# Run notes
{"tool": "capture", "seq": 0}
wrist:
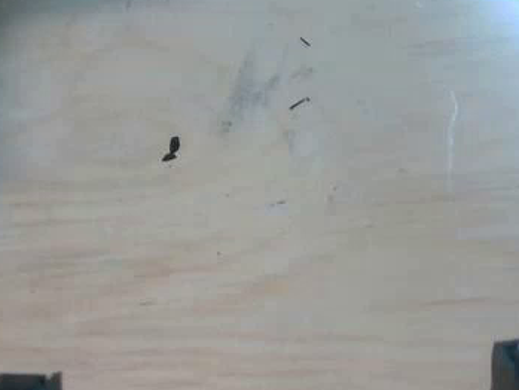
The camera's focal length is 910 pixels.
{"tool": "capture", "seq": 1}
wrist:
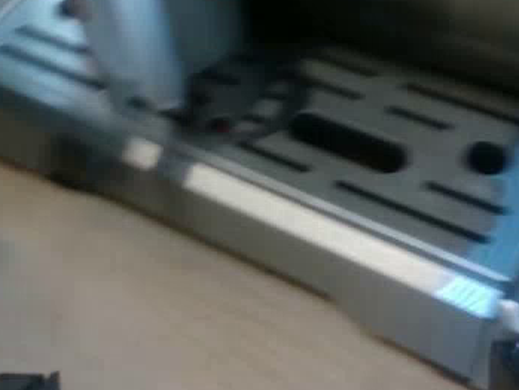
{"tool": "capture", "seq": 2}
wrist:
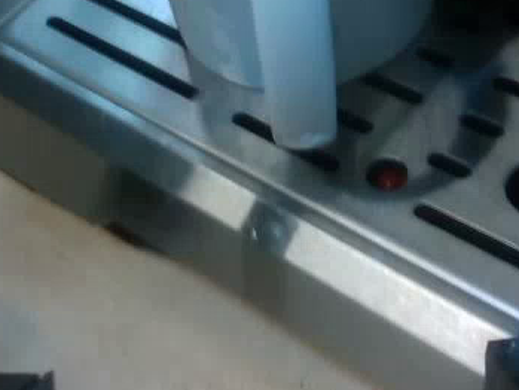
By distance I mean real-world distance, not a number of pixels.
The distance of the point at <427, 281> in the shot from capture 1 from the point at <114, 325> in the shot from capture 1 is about 14.4 cm.
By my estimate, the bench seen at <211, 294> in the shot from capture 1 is 40.4 cm from the camera.
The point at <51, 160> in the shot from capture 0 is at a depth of 36.7 cm.
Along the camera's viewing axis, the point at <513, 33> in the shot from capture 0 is 38.7 cm out.
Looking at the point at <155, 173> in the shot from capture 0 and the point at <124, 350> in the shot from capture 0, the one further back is the point at <155, 173> in the shot from capture 0.
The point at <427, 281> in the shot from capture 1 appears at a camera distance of 33.7 cm.
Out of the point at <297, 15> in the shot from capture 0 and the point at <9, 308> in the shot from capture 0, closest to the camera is the point at <9, 308> in the shot from capture 0.
